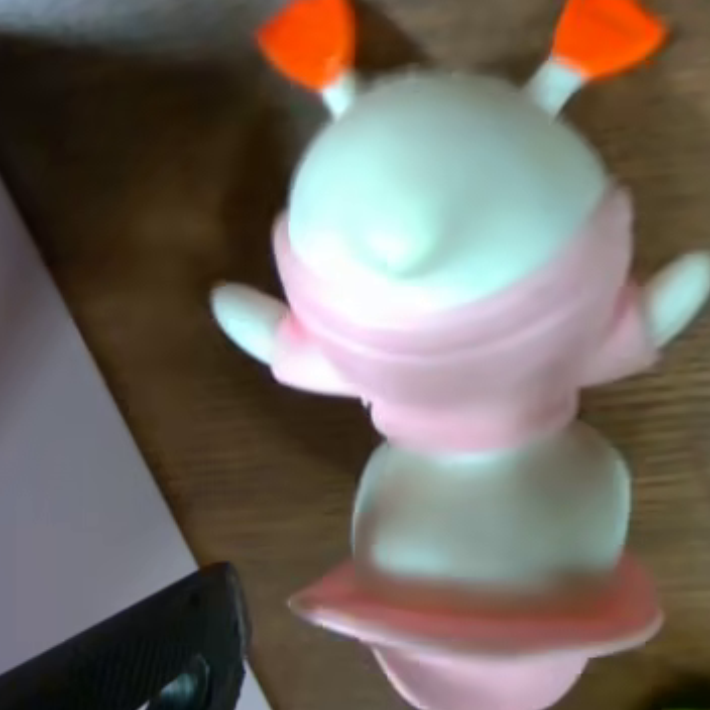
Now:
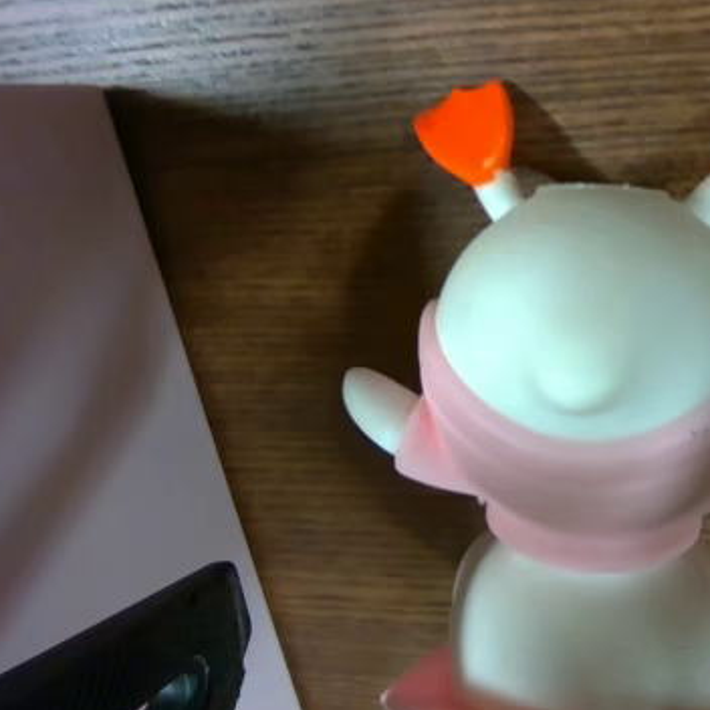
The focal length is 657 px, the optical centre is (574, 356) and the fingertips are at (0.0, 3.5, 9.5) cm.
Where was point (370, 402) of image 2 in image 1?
[240, 315]
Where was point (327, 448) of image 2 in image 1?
[223, 384]
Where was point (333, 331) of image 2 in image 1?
[209, 263]
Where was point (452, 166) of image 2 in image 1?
[296, 72]
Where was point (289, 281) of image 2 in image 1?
[155, 215]
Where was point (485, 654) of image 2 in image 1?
[386, 543]
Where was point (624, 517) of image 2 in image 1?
[486, 387]
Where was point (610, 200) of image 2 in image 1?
[436, 85]
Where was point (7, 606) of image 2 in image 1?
out of view
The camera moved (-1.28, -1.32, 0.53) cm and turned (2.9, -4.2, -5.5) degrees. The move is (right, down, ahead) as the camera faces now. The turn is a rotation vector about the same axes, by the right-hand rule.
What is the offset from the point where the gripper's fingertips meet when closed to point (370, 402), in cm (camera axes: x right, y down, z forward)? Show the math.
Match in image 1: (240, 315)
Lens distortion: small
Without the rotation = (240, 315) rotated by (-2.9, 4.2, 5.5) degrees = (303, 321)
Shift in y = 321 - 402 = -81 px
Pixels from centre = 321 - 356 = -35 px
Depth = (focal length · move down - pixels from centre · move ahead) / shift = (657 · (-1.32) - (-35) · 0.53) / (-81) = (-867.24 - (-18.55)) / (-81) = -848.69 / (-81) = 10.5 cm
Right of the camera = (x - centre x) · depth / focal length = (370 - 574) · 10.5 / 657 = -3.3 cm
Down from the camera = (y - centre y) · depth / focal length = (402 - 356) · 10.5 / 657 = 0.7 cm
From the fingertips = (right, down, depth) - fingertips = (-3.3, 0.7, 10.5) - (0.0, 3.5, 9.5) = (-3.3, -2.8, 1.0) cm
Between the fingers? no
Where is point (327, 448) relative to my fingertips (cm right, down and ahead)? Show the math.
Match in image 1: (223, 384)
Lens distortion: small
Without the rotation = (223, 384) rotated by (-2.9, 4.2, 5.5) degrees = (279, 385)
Shift in y = 385 - 448 = -63 px
Pixels from centre = 385 - 356 = 29 px
Depth = (focal length · move down - pixels from centre · move ahead) / shift = (657 · (-1.32) - 29 · 0.53) / (-63) = (-867.24 - 15.37) / (-63) = -882.61 / (-63) = 14.0 cm
Right of the camera = (x - centre x) · depth / focal length = (327 - 574) · 14.0 / 657 = -5.3 cm
Down from the camera = (y - centre y) · depth / focal length = (448 - 356) · 14.0 / 657 = 2.0 cm
From the fingertips = (right, down, depth) - fingertips = (-5.3, 2.0, 14.0) - (0.0, 3.5, 9.5) = (-5.3, -1.5, 4.5) cm
Between the fingers? no
